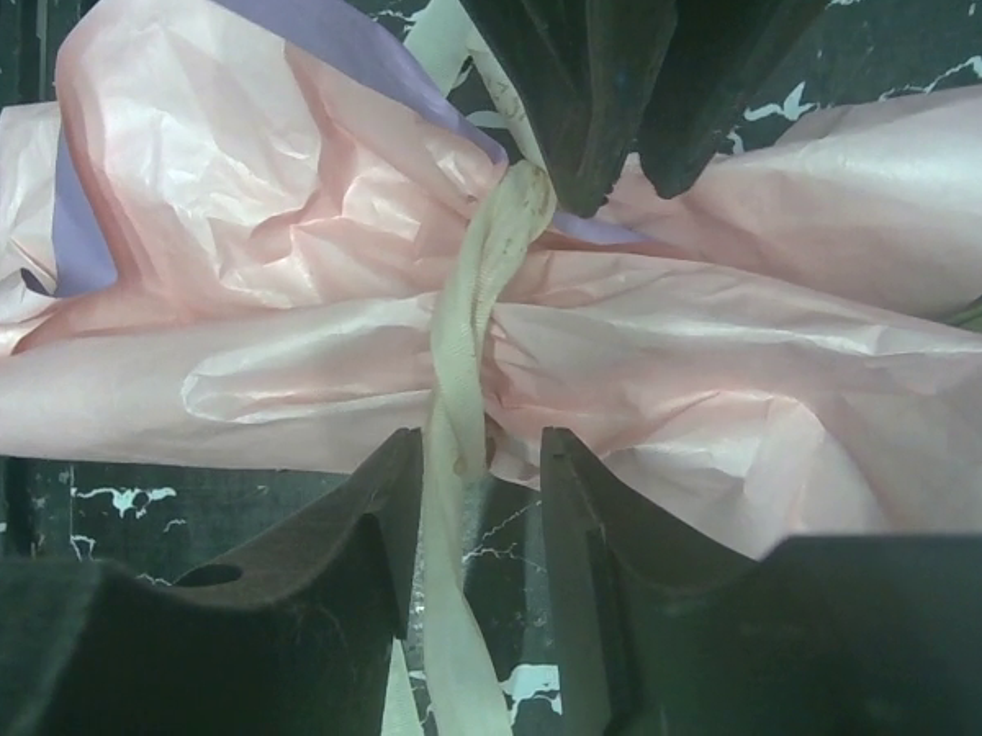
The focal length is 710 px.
Tool tip moves 5 cm along its heading. Still short of the beige ribbon at (473,311) afterwards?

no

